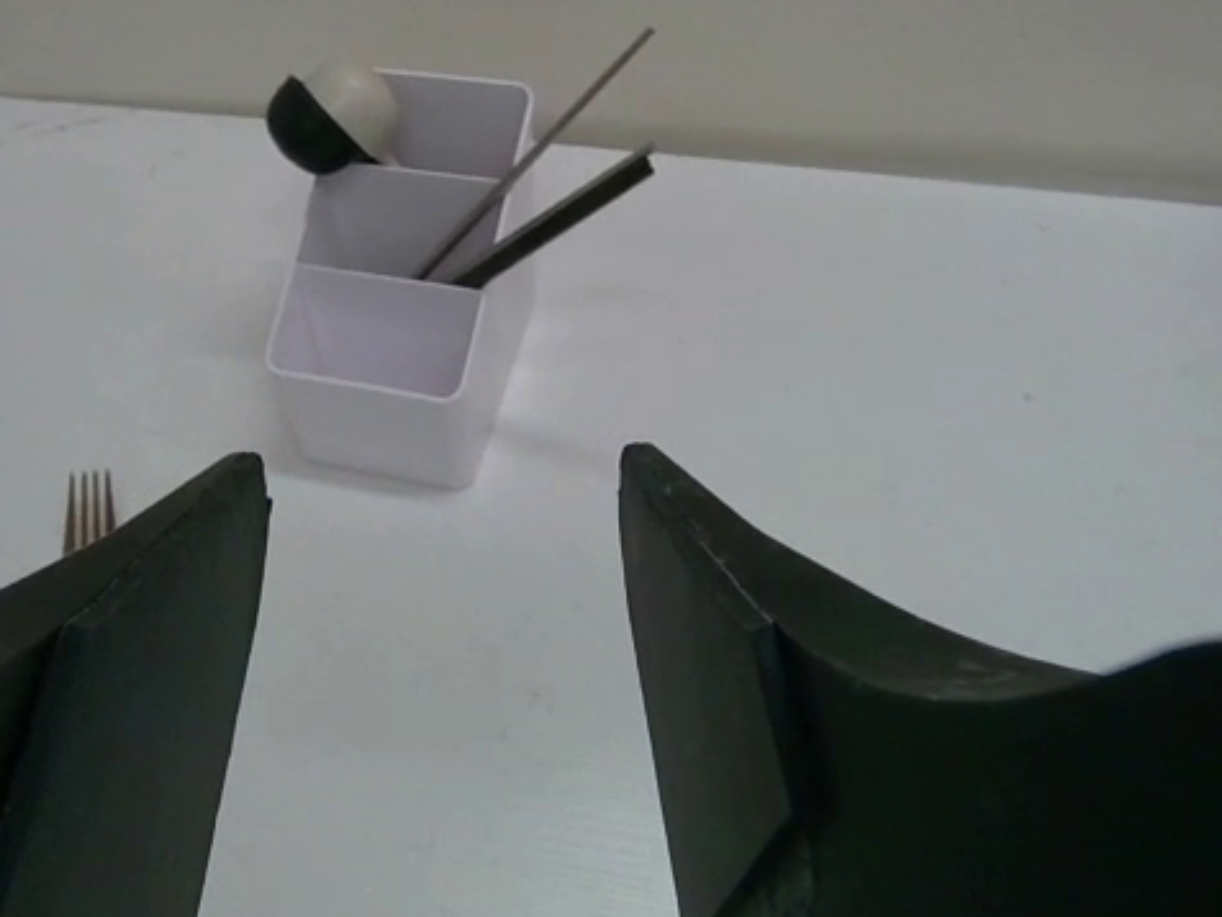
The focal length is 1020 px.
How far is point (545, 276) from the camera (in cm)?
58.5
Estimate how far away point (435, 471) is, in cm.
48.0
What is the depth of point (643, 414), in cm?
51.3
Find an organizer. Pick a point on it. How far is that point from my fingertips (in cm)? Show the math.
Where the fingertips would meet: pixel (441, 470), depth ~ 14.9 cm
Organizer: pixel (388, 363), depth ~ 49.7 cm
Ahead = object depth - fingertip depth = 49.7 - 14.9 = 34.8 cm
Right of the fingertips ~ -3.8 cm
Down from the fingertips ~ -0.7 cm
Total distance = sqrt(ahead**2 + right**2 + down**2) = sqrt(34.8**2 + (-3.8)**2 + (-0.7)**2) = 35.0 cm
